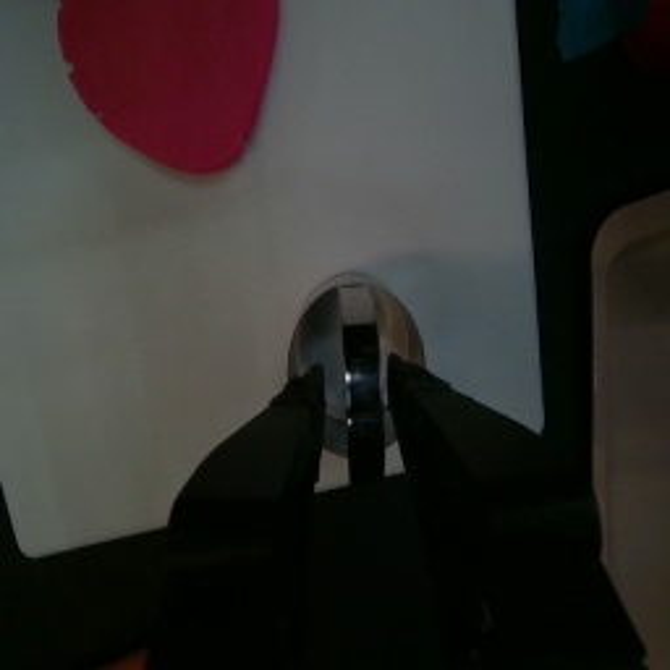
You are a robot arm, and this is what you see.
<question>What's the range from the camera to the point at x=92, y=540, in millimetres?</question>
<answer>Approximately 213 millimetres.</answer>
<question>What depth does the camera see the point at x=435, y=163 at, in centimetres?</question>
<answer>Depth: 19.1 centimetres.</answer>
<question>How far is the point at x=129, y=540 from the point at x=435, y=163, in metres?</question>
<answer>I'd say 0.210 metres.</answer>
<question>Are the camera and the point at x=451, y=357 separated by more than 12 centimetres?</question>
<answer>yes</answer>
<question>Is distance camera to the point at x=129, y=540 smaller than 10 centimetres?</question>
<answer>no</answer>
